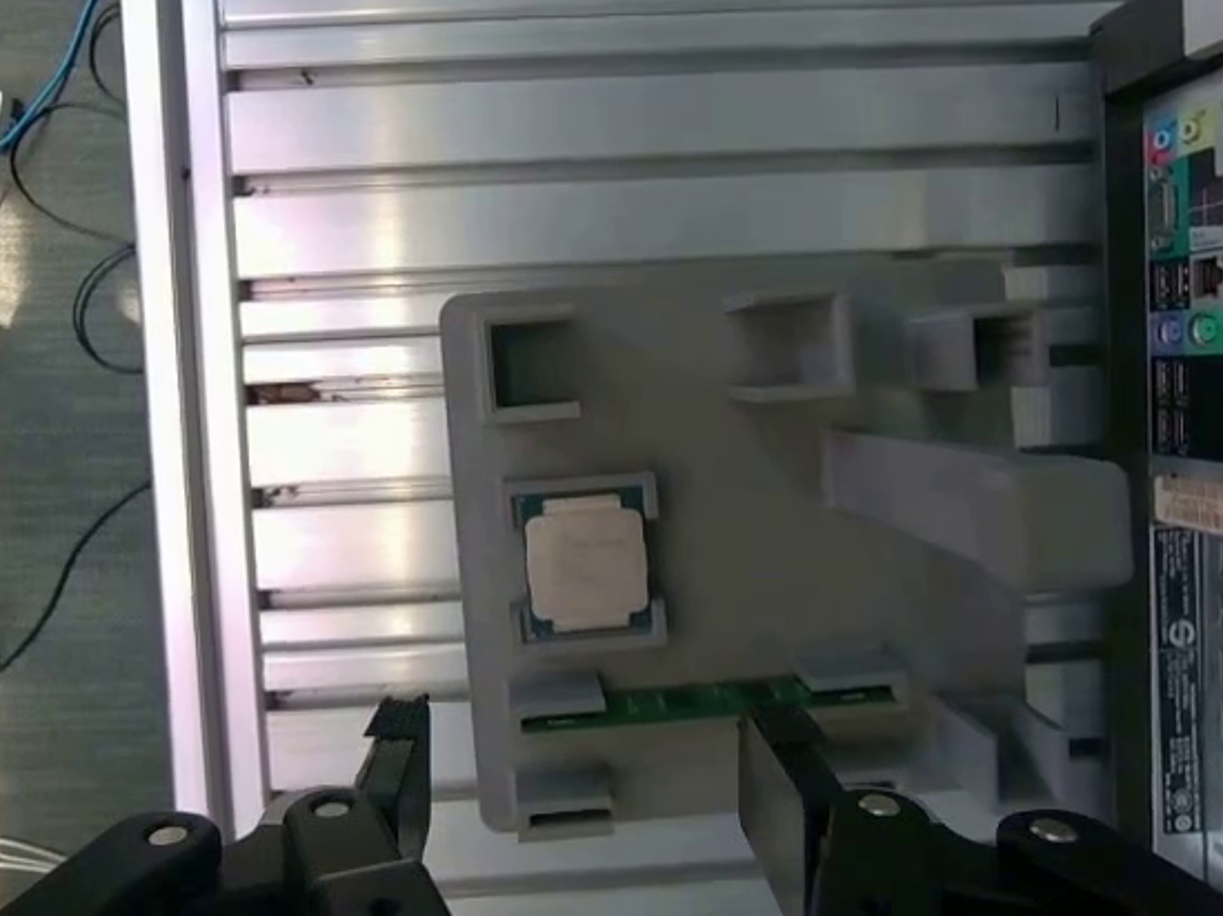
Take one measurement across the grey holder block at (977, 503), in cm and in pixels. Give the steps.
Physical span ≈ 2.9 cm
Endpoints: (971, 560), (984, 449)
Span in pixels = √((984 − 971)² + (560 − 449)²) = 112 px
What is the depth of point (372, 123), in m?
0.333
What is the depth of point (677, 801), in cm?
34.0
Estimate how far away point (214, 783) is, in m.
0.339
